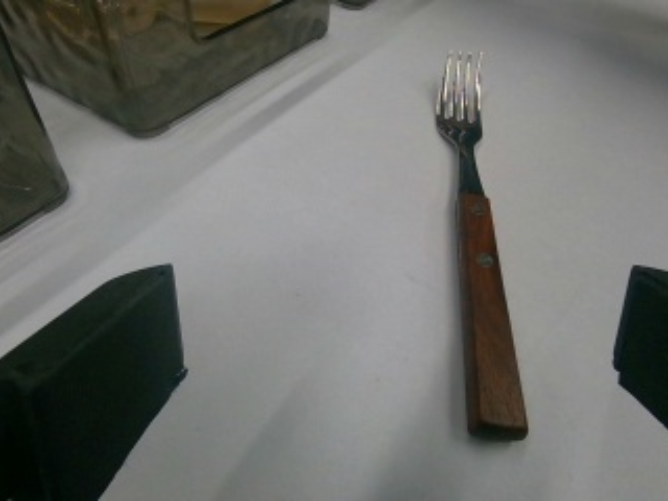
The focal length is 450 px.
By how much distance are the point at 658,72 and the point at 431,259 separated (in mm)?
260

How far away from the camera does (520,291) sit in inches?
6.59

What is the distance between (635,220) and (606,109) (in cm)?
9.6

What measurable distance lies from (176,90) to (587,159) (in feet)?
0.662

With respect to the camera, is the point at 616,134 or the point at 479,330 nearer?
the point at 479,330

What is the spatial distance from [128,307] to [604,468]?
135 mm

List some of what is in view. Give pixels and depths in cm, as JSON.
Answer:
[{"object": "fork", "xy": [485, 314], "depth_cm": 14.6}]

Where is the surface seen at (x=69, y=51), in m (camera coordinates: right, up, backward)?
(-0.108, 0.081, -0.189)

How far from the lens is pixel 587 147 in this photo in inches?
9.18

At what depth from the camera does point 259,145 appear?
0.682ft

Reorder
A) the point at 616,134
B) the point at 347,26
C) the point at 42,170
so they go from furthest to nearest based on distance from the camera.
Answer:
1. the point at 347,26
2. the point at 616,134
3. the point at 42,170

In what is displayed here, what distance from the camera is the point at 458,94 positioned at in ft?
0.810

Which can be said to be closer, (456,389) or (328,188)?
(456,389)

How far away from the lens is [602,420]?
0.450 feet

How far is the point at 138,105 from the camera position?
19.2 centimetres

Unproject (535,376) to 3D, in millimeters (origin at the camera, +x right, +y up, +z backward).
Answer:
(66, -41, -145)

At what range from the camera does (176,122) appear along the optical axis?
0.213 metres

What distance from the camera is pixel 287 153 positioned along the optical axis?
0.206 metres
